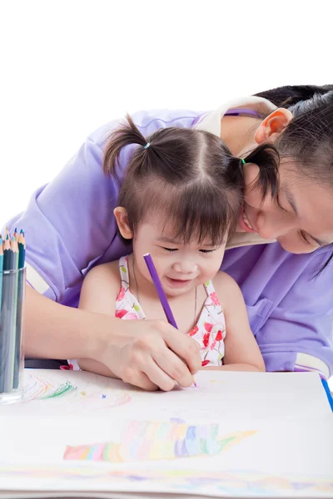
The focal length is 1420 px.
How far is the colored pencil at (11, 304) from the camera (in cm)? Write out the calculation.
Edge pixels: (11, 237), (8, 394)
True size across the line of sight ≈ 18.4 cm
Size in pixels = √((11 - 8)² + (394 - 237)²) = 157 px
Distance = focal length · true size / size in pixels = 1420 · 18.4 / 157 = 166.4 cm
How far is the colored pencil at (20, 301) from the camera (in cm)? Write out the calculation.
Edge pixels: (22, 231), (17, 390)
True size across the line of sight ≈ 18.8 cm
Size in pixels = √((22 - 17)² + (390 - 231)²) = 159 px
Distance = focal length · true size / size in pixels = 1420 · 18.8 / 159 = 167.9 cm
